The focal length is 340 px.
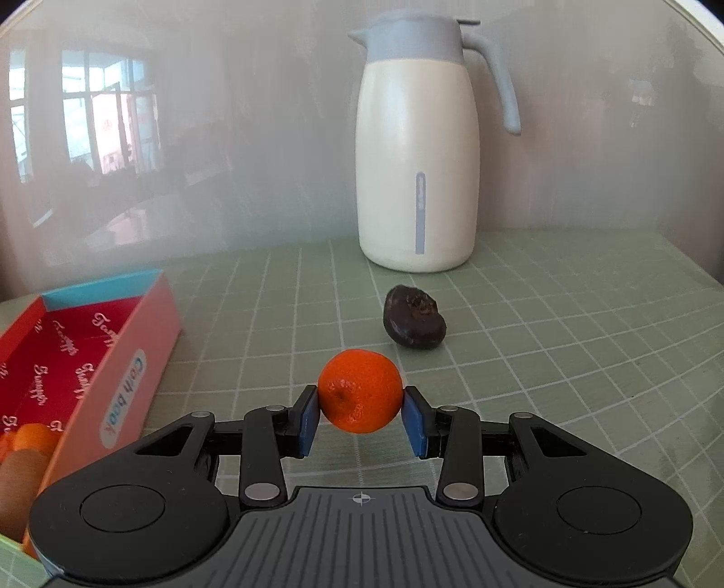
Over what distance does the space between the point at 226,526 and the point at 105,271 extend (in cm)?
54.8

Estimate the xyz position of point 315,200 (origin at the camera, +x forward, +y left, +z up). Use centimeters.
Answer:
(41.5, 6.1, 14.5)

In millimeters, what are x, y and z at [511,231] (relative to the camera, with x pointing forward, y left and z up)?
(429, -205, 113)

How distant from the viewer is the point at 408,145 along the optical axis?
0.898 feet

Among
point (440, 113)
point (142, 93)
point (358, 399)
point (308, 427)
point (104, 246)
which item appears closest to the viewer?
point (308, 427)

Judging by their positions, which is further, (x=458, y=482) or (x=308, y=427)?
(x=308, y=427)

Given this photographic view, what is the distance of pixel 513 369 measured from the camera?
21.6 centimetres

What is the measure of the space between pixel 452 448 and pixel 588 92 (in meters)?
0.56

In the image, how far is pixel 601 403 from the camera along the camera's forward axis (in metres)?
0.18

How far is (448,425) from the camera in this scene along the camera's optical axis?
0.10m

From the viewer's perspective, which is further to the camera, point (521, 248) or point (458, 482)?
point (521, 248)

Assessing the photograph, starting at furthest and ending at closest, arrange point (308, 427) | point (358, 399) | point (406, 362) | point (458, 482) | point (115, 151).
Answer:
point (115, 151), point (406, 362), point (358, 399), point (308, 427), point (458, 482)

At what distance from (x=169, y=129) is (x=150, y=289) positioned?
0.27 metres

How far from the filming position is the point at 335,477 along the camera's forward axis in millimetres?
159

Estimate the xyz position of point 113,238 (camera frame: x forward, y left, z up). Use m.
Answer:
(0.400, 0.374, 0.113)

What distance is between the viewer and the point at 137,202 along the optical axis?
38.2 cm

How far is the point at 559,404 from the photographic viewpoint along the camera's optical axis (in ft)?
0.61

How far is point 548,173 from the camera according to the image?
0.41 metres

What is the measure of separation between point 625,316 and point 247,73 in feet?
1.63

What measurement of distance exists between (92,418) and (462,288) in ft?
1.00

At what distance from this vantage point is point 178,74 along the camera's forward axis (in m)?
0.30

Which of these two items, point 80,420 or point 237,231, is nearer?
point 80,420

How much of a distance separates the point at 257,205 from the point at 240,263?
0.09 meters
